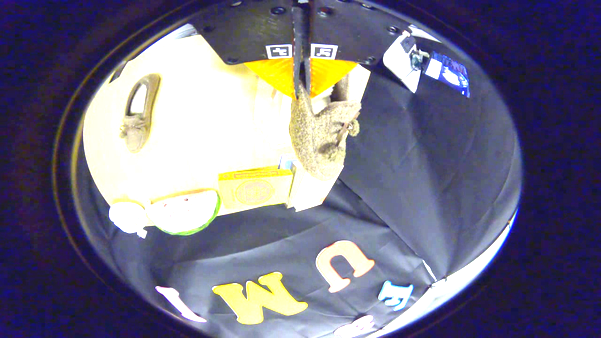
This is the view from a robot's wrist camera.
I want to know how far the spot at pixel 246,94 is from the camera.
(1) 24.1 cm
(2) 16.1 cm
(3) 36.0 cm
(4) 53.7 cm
(3) 36.0 cm
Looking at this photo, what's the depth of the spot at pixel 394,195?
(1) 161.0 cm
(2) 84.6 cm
(2) 84.6 cm
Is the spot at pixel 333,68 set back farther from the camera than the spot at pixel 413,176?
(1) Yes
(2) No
(2) No
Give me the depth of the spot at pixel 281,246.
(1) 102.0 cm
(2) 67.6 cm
(2) 67.6 cm
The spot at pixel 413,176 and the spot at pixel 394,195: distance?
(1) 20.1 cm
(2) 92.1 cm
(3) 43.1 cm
(1) 20.1 cm
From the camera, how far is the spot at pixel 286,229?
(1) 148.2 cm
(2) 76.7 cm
(2) 76.7 cm
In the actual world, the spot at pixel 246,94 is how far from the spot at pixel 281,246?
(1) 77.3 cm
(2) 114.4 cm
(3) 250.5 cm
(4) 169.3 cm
(1) 77.3 cm
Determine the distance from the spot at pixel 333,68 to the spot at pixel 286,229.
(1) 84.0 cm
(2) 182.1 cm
(1) 84.0 cm
